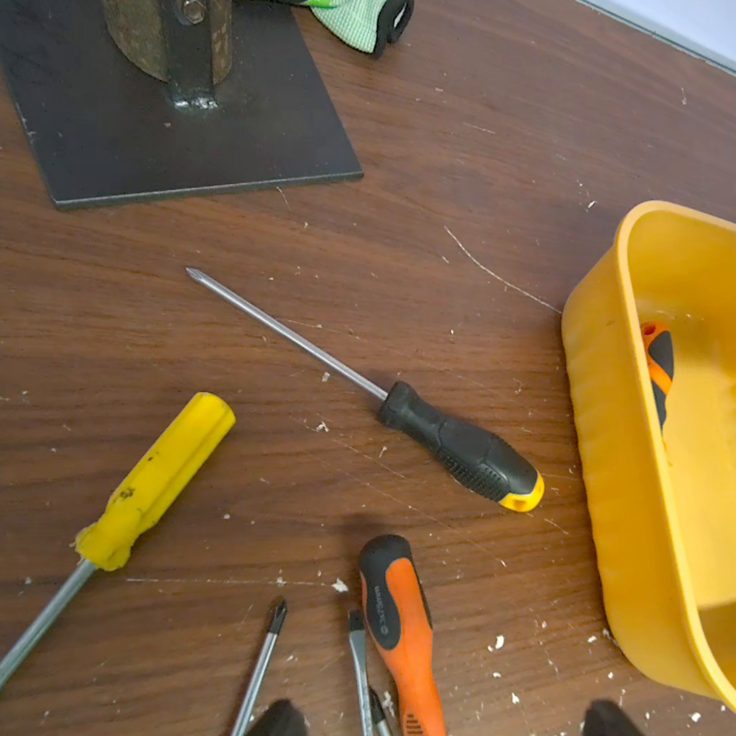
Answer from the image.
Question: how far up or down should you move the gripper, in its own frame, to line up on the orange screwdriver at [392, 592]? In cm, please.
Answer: In the gripper's frame, the vertical correction needed to align with the orange screwdriver at [392, 592] is 5.0cm down.

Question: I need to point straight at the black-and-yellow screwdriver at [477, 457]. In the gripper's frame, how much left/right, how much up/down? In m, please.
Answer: To center the black-and-yellow screwdriver at [477, 457] on the tool axis, the gripper moves 0.018m right and 0.021m down.

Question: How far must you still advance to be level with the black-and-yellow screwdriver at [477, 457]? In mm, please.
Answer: For the fingertips to be even with the black-and-yellow screwdriver at [477, 457], the arm must advance 132mm.

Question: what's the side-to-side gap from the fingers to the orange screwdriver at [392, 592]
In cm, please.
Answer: I need to move sideways to line up with the orange screwdriver at [392, 592], and the move is 1.8cm left.

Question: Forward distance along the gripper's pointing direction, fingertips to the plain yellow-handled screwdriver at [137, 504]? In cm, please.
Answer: The remaining forward travel before the fingers are even with the plain yellow-handled screwdriver at [137, 504] is 7.9cm.

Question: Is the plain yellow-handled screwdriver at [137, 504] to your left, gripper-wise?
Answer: Yes

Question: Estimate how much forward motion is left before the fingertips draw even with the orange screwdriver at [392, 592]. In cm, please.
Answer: Along the tool axis, the orange screwdriver at [392, 592] sits beyond the tool tip by 8.1cm.

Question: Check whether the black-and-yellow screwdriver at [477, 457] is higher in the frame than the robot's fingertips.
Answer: Yes.

